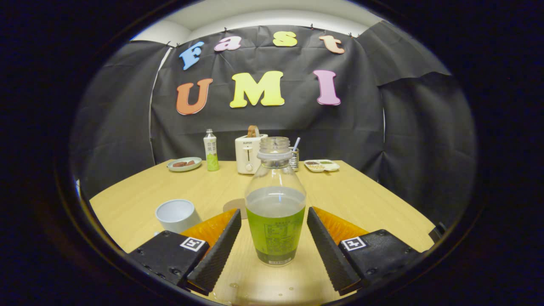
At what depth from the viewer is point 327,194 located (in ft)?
1.18

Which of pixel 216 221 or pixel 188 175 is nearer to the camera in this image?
pixel 216 221

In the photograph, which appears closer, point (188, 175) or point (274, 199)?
point (274, 199)

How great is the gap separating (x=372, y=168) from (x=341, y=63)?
2.943ft

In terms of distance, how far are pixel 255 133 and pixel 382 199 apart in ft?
1.88

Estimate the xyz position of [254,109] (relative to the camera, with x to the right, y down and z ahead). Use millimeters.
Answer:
(-127, -321, 777)

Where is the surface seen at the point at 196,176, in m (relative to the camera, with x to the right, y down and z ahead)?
(-0.339, 0.099, 0.507)

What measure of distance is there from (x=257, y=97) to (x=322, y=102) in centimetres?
40.2

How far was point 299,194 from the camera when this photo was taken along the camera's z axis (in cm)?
12.0

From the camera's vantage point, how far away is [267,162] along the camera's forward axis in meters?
0.12

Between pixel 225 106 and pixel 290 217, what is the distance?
854mm

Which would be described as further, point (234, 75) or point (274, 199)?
point (234, 75)

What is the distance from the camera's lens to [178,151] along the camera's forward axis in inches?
32.13

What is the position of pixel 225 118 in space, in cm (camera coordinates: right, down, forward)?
(-31.7, -26.5, 78.5)

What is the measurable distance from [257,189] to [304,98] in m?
0.80

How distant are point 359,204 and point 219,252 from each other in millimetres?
343

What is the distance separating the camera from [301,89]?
74.9cm

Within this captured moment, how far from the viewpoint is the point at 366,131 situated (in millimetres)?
745

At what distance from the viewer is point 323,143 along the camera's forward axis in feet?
2.61

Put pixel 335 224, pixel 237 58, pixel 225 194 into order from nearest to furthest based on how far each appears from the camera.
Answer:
pixel 335 224
pixel 225 194
pixel 237 58

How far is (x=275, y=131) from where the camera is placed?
793 millimetres

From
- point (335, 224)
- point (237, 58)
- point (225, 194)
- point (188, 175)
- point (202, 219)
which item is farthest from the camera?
point (237, 58)

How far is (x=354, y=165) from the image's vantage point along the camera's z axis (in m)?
0.80
